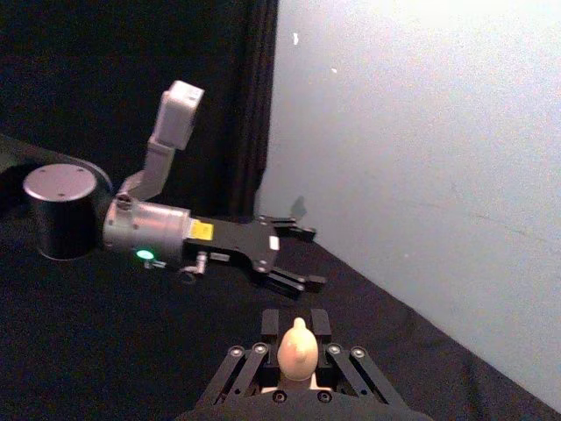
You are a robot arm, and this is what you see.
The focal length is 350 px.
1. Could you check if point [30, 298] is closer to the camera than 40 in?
yes
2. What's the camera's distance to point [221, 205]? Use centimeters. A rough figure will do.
From where the picture was taken, point [221, 205] is about 102 cm away.
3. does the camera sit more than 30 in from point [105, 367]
no
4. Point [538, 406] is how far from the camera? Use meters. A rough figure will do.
Point [538, 406] lies at roughly 0.38 m from the camera.
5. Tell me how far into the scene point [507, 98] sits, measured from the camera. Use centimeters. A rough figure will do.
The estimated depth of point [507, 98] from the camera is 43 cm.
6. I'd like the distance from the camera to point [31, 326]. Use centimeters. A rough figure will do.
Point [31, 326] appears at a camera distance of 38 cm.
